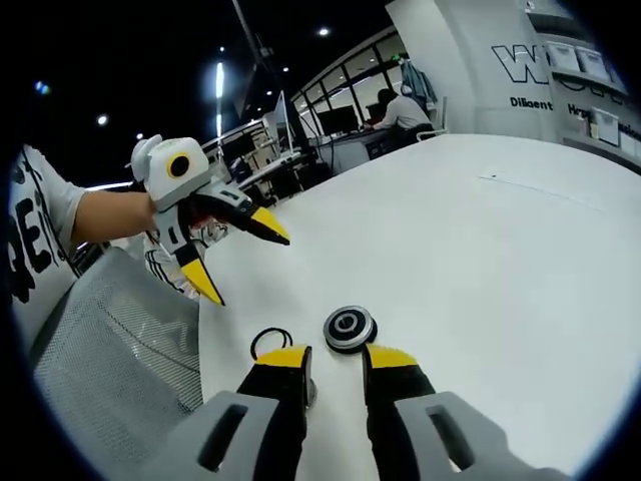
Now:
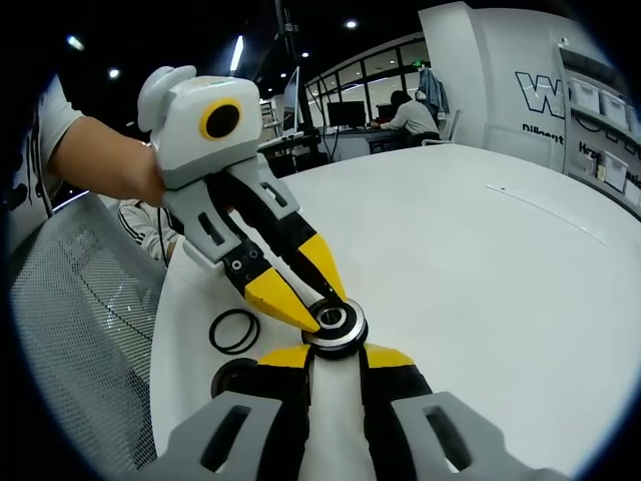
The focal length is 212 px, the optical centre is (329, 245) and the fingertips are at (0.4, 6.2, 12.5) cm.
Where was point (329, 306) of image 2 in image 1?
[343, 313]
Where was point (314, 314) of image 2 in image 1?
[333, 321]
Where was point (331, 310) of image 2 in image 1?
[345, 317]
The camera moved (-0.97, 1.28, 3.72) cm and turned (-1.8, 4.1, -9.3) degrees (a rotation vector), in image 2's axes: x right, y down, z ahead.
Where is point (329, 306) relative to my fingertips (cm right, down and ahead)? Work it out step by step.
In image 1: (343, 313)
Lens distortion: small
Corrected for the turn = (343, 313) rotated by (1.8, -4.1, 9.3) degrees = (317, 306)
Shift in x = 317 - 329 = -12 px
Pixels from centre = 317 - 329 = -12 px
Depth = (focal length * move right - pixels from centre * move ahead) / shift = (212 * (-0.97) - (-12) * 3.72) / (-12) = (-205.64 - (-44.64)) / (-12) = -161 / (-12) = 13.4 cm
Right of the camera = (x - centre x) * depth / focal length = (329 - 329) * 13.4 / 212 = 0.0 cm
Down from the camera = (y - centre y) * depth / focal length = (306 - 245) * 13.4 / 212 = 3.9 cm
From the fingertips = (right, down, depth) - fingertips = (0.0, 3.9, 13.4) - (0.4, 6.2, 12.5) = (-0.4, -2.3, 0.9) cm
Is that point where the fingertips would close? no
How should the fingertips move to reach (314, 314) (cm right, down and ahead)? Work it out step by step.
In image 1: (333, 321)
Lens distortion: small
Corrected for the turn = (333, 321) rotated by (1.8, -4.1, 9.3) degrees = (306, 312)
Shift in x = 306 - 314 = -8 px, too small to triangulate
Depth ≈ 13.4 cm
Right of the camera = (x - centre x) * depth / focal length = (314 - 329) * 13.4 / 212 = -0.9 cm
Down from the camera = (y - centre y) * depth / focal length = (314 - 245) * 13.4 / 212 = 4.4 cm
From the fingertips = (right, down, depth) - fingertips = (-0.9, 4.4, 13.4) - (0.4, 6.2, 12.5) = (-1.3, -1.8, 0.9) cm
Is that point where the fingertips would close? maybe
